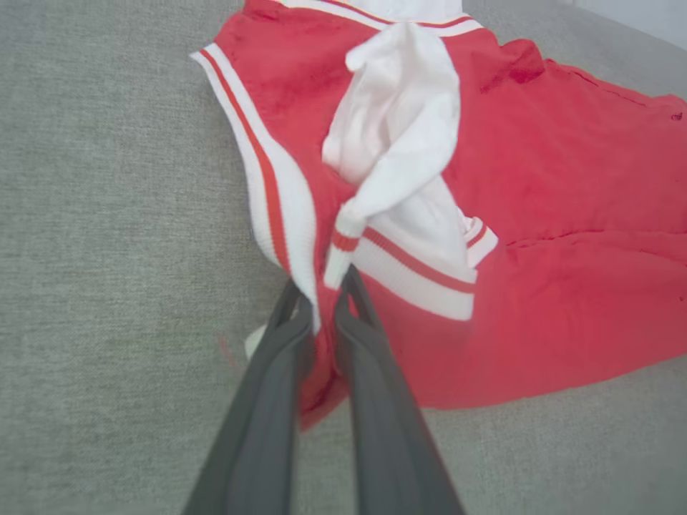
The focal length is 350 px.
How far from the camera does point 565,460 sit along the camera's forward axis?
0.195 m

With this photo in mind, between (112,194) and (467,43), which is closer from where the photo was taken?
(112,194)

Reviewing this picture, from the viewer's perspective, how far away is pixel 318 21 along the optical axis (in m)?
0.200

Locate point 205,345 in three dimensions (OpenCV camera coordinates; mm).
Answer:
(-58, 37, 147)

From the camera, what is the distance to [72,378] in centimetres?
13.0

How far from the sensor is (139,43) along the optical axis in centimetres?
17.8

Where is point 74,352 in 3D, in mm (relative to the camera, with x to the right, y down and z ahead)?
(-103, 37, 133)

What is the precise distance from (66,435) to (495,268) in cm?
20.2

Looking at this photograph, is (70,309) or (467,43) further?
(467,43)

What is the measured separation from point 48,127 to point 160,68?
61 mm

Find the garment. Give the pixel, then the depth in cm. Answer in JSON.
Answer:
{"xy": [566, 237], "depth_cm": 21.6}

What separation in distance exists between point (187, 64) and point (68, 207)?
0.316ft

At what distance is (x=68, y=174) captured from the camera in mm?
149

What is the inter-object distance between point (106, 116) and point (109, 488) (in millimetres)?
158

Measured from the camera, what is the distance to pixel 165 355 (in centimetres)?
14.2

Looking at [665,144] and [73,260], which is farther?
[665,144]

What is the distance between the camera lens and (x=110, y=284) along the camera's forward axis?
0.142 metres

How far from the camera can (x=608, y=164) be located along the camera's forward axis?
0.857 ft
